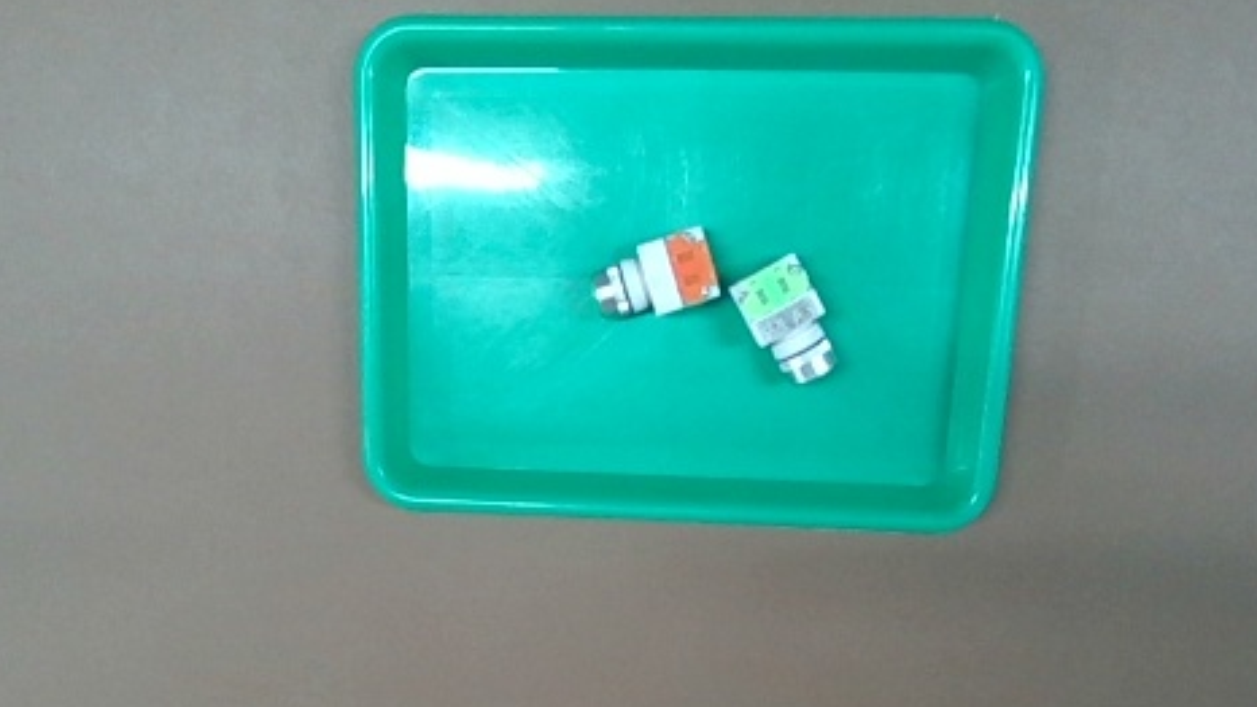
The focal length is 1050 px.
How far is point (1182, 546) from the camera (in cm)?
57.0
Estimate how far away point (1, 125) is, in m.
0.569
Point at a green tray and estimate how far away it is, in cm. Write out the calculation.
Location: (532, 144)
Edges: (361, 272), (1017, 275)
Apparent span = sqrt((1017 - 361)**2 + (275 - 272)**2) = 656 px
Real span ~ 33.7 cm
Depth = focal length * real span / apparent span = 1050 * 33.7 / 656 = 53.9 cm
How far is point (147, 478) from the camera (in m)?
0.611
